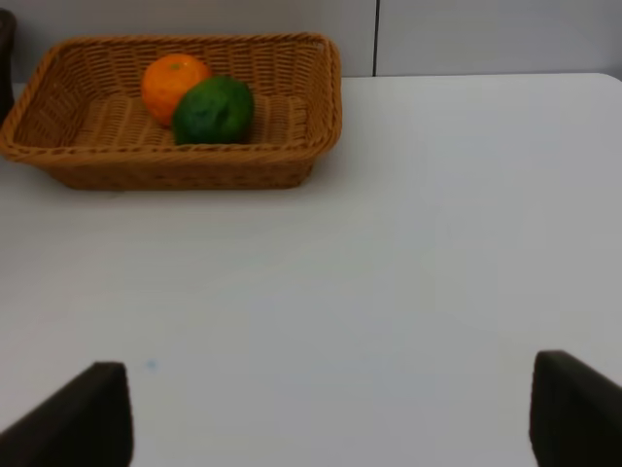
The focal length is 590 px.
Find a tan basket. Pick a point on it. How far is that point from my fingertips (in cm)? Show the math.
Where the fingertips would meet: pixel (325, 382), depth ≈ 12.0 cm
Tan basket: pixel (176, 174), depth ≈ 52.6 cm
Forward = object depth − fingertip depth = 52.6 − 12.0 = 40.6 cm
Right of the fingertips ≈ -12.4 cm
Down from the fingertips ≈ -8.3 cm
Straight-line distance = √(forward² + right² + down²) = √(40.6² + (-12.4)² + (-8.3)²) = 43.3 cm
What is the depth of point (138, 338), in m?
0.446
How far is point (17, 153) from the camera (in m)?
0.499
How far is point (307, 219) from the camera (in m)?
0.525
